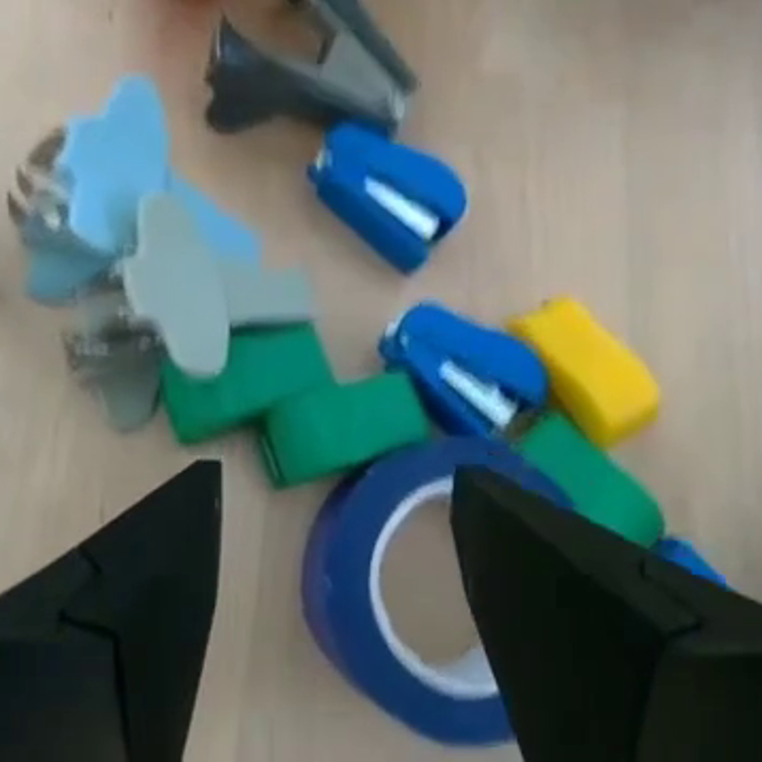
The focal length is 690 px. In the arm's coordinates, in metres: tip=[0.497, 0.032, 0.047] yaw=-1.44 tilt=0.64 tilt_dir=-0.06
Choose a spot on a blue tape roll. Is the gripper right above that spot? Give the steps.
Blue tape roll: pixel (441, 699)
Spot straight below the gripper: (292, 520)
Gap right in the image ≈ 0.027 m
Gap up in the image ≈ -0.036 m
Image right, in the arm's axes = (cos(yaw), sin(yaw)) = (cos(-1.44), sin(-1.44)) = (0.130, -0.991)
Image up, in the arm's axes = (-sin(yaw), cos(yaw)) = (0.991, 0.130)
Move = gap right · image right + gap up · image up = 0.027 · (0.130, -0.991) + (-0.036) · (0.991, 0.130) = (-0.032, -0.031) m
New position = tip + move = (0.497, 0.032) + (-0.032, -0.031) = (0.465, 0.001) m
Distance to move = √((-0.032)² + (-0.031)²) = 0.045 m
Lined up (within 0.02 m)? 0.045 ≥ 0.02, so no
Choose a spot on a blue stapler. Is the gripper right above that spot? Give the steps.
Blue stapler: pixel (479, 375)
Spot straight below the gripper: (292, 520)
Gap right in the image ≈ 0.042 m
Gap up in the image ≈ 0.034 m
Image right, in the arm's axes = (cos(yaw), sin(yaw)) = (cos(-1.44), sin(-1.44)) = (0.130, -0.991)
Image up, in the arm's axes = (-sin(yaw), cos(yaw)) = (0.991, 0.130)
Move = gap right · image right + gap up · image up = 0.042 · (0.130, -0.991) + 0.034 · (0.991, 0.130) = (0.039, -0.037) m
New position = tip + move = (0.497, 0.032) + (0.039, -0.037) = (0.536, -0.005) m
Distance to move = √(0.039² + (-0.037)²) = 0.054 m
Lined up (within 0.02 m)? 0.054 ≥ 0.02, so no
